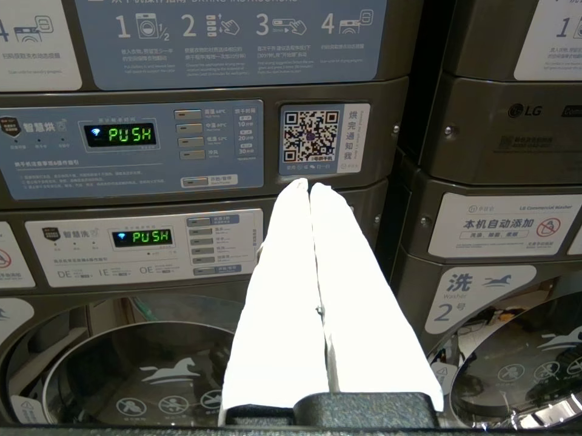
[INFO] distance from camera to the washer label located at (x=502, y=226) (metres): 0.548
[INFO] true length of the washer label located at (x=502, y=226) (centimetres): 19.3
